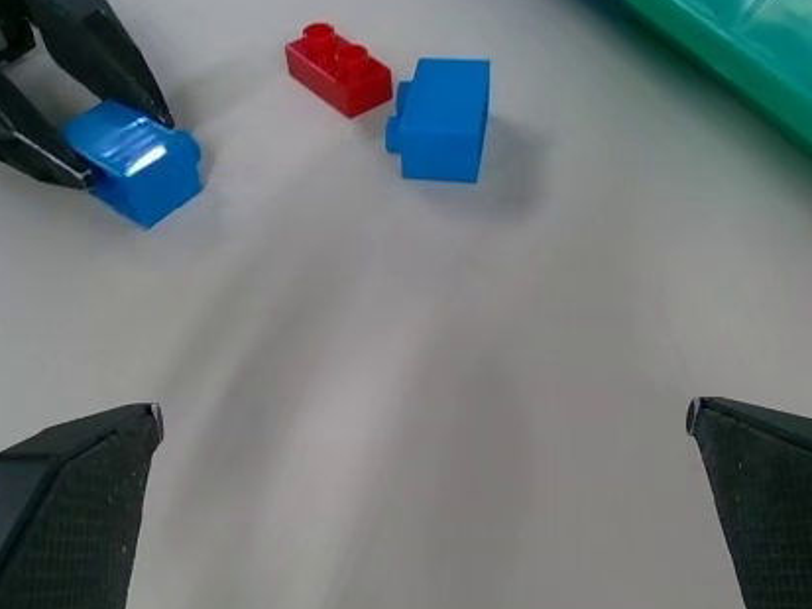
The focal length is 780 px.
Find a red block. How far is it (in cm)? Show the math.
Position in the image: (335, 69)
Endpoints: (299, 40), (384, 104)
Apparent size = √((384 - 299)² + (104 - 40)²) = 106 px
Real size ≈ 3.2 cm
Distance = focal length × real size / apparent size = 780 × 3.2 / 106 = 23.5 cm
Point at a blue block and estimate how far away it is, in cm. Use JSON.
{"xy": [435, 130], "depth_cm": 19.2}
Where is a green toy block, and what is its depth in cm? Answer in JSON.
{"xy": [811, 40], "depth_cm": 16.8}
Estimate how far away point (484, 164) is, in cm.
21.1
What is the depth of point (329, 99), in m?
0.23
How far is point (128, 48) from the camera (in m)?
0.21
